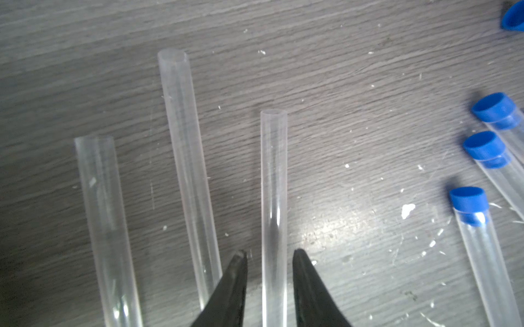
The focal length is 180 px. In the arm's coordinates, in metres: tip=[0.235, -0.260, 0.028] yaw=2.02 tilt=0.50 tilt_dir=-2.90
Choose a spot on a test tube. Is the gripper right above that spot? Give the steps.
Test tube: at (95, 148)
Where the gripper would land: (262, 248)
Error right in the picture ≈ -0.093 m
Error up in the picture ≈ 0.057 m
Picture right, in the arm's axes = (cos(yaw), sin(yaw)) = (cos(2.02), sin(2.02)) = (-0.434, 0.901)
Picture up, in the arm's axes = (-sin(yaw), cos(yaw)) = (-0.901, -0.434)
Move = error right * picture right + error up * picture up = -0.093 * (-0.434, 0.901) + 0.057 * (-0.901, -0.434) = (-0.011, -0.109) m
New position = tip + move = (0.235, -0.260) + (-0.011, -0.109) = (0.224, -0.369) m
Length of the move = sqrt((-0.011)^2 + (-0.109)^2) = 0.110 m
Lined up (within 0.02 m)? 0.110 >= 0.02, so no
